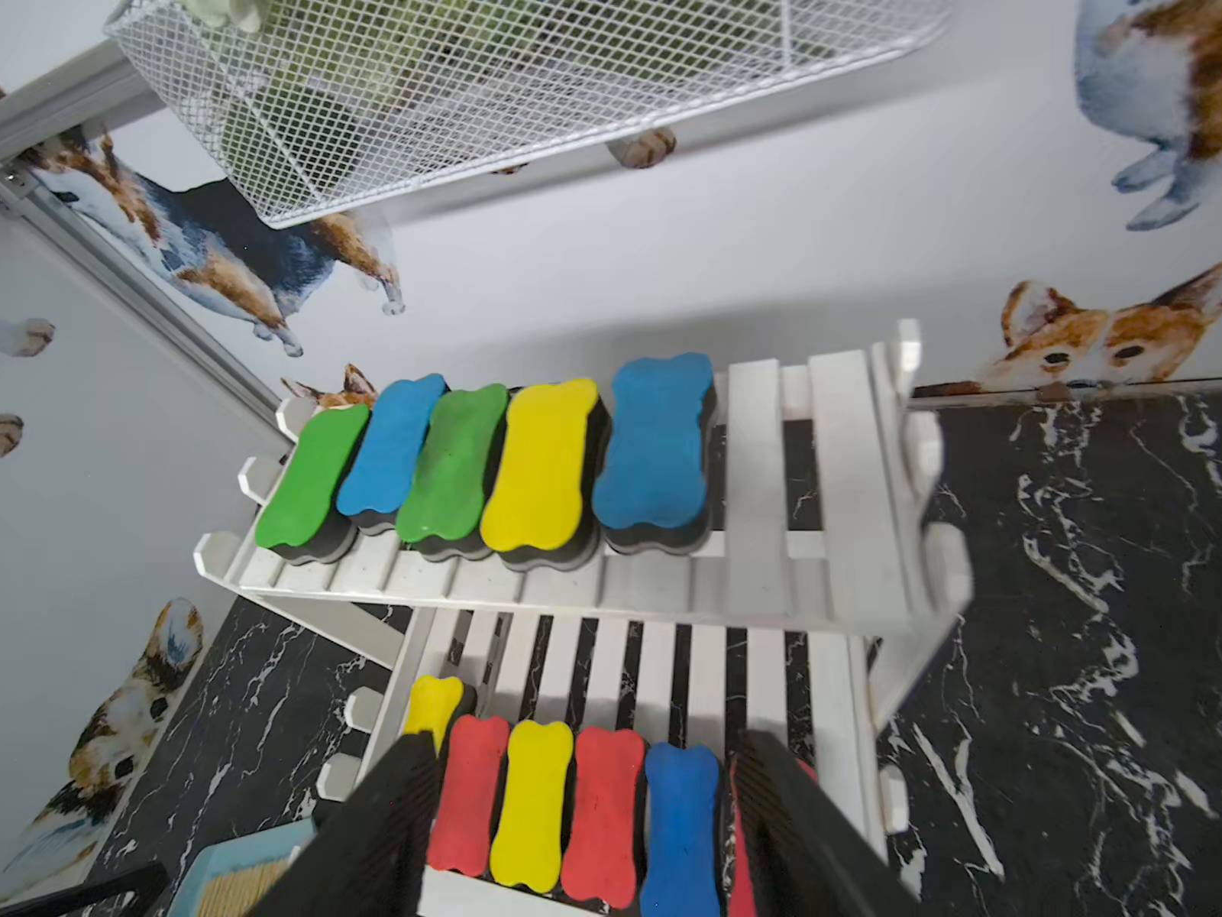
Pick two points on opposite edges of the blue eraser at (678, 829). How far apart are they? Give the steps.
Real size ≈ 3.0 cm
Opposite edges: (649, 829), (714, 829)
Size in pixels = 714 - 649 = 65 px
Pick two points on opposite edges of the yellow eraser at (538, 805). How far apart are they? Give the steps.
Real size ≈ 3.2 cm
Opposite edges: (504, 801), (563, 809)
Size in pixels = sqrt((563 - 504)^2 + (809 - 801)^2) = 60 px
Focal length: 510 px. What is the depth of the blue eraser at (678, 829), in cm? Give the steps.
Distance = focal length * real size / size in pixels = 510 * 3.0 / 65 = 23.5 cm
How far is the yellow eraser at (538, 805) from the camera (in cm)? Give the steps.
Distance = focal length * real size / size in pixels = 510 * 3.2 / 60 = 27.2 cm
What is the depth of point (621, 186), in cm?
41.2
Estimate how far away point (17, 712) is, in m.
0.518
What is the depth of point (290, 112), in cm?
27.7
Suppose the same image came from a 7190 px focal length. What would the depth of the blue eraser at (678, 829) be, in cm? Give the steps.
Distance = focal length * real size / size in pixels = 7190 * 3.0 / 65 = 331.8 cm
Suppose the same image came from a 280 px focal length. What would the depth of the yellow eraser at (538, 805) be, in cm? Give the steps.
Distance = focal length * real size / size in pixels = 280 * 3.2 / 60 = 14.9 cm
